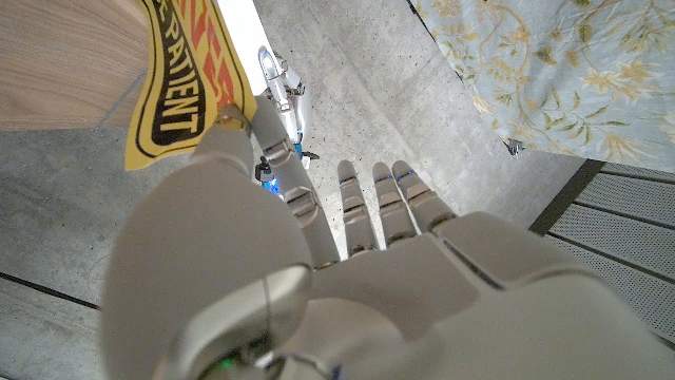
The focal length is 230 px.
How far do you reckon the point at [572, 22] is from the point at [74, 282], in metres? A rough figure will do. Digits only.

1.39

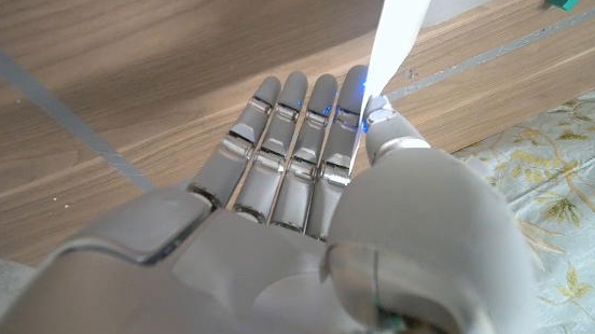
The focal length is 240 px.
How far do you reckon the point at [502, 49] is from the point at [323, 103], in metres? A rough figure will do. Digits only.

0.46

